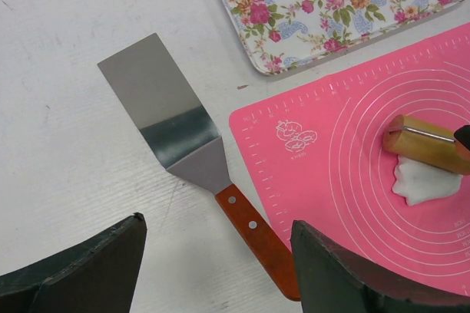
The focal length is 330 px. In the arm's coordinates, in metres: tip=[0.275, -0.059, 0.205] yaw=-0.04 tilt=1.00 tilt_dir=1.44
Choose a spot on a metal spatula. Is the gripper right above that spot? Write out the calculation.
Metal spatula: pixel (142, 73)
Spot straight below the gripper: (198, 225)
Offset right in the image ~ -0.061 m
Offset up in the image ~ 0.159 m
Image right, in the arm's axes = (cos(yaw), sin(yaw)) = (cos(-0.04), sin(-0.04)) = (0.999, -0.040)
Image up, in the arm's axes = (-sin(yaw), cos(yaw)) = (0.040, 0.999)
Move = offset right * image right + offset up * image up = -0.061 * (0.999, -0.040) + 0.159 * (0.040, 0.999) = (-0.055, 0.161) m
New position = tip + move = (0.275, -0.059) + (-0.055, 0.161) = (0.220, 0.102) m
Length of the move = sqrt((-0.055)**2 + 0.161**2) = 0.170 m
Lined up (within 0.02 m)? 0.170 >= 0.02, so no
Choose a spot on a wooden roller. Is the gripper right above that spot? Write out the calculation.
Wooden roller: pixel (415, 140)
Spot straight below the gripper: (198, 225)
Offset right in the image ~ 0.222 m
Offset up in the image ~ 0.089 m
Image right, in the arm's axes = (cos(yaw), sin(yaw)) = (cos(-0.04), sin(-0.04)) = (0.999, -0.040)
Image up, in the arm's axes = (-sin(yaw), cos(yaw)) = (0.040, 0.999)
Move = offset right * image right + offset up * image up = 0.222 * (0.999, -0.040) + 0.089 * (0.040, 0.999) = (0.225, 0.080) m
New position = tip + move = (0.275, -0.059) + (0.225, 0.080) = (0.500, 0.021) m
Length of the move = sqrt(0.225**2 + 0.080**2) = 0.239 m
Lined up (within 0.02 m)? 0.239 >= 0.02, so no
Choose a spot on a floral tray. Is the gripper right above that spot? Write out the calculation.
Floral tray: pixel (291, 31)
Spot straight below the gripper: (198, 225)
Offset right in the image ~ 0.099 m
Offset up in the image ~ 0.216 m
Image right, in the arm's axes = (cos(yaw), sin(yaw)) = (cos(-0.04), sin(-0.04)) = (0.999, -0.040)
Image up, in the arm's axes = (-sin(yaw), cos(yaw)) = (0.040, 0.999)
Move = offset right * image right + offset up * image up = 0.099 * (0.999, -0.040) + 0.216 * (0.040, 0.999) = (0.108, 0.212) m
New position = tip + move = (0.275, -0.059) + (0.108, 0.212) = (0.383, 0.153) m
Length of the move = sqrt(0.108**2 + 0.212**2) = 0.238 m
Lined up (within 0.02 m)? 0.238 >= 0.02, so no
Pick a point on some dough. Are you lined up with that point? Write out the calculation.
Dough: pixel (425, 183)
Spot straight below the gripper: (198, 225)
Offset right in the image ~ 0.247 m
Offset up in the image ~ 0.047 m
Image right, in the arm's axes = (cos(yaw), sin(yaw)) = (cos(-0.04), sin(-0.04)) = (0.999, -0.040)
Image up, in the arm's axes = (-sin(yaw), cos(yaw)) = (0.040, 0.999)
Move = offset right * image right + offset up * image up = 0.247 * (0.999, -0.040) + 0.047 * (0.040, 0.999) = (0.249, 0.037) m
New position = tip + move = (0.275, -0.059) + (0.249, 0.037) = (0.524, -0.022) m
Length of the move = sqrt(0.249**2 + 0.037**2) = 0.252 m
Lined up (within 0.02 m)? 0.252 >= 0.02, so no
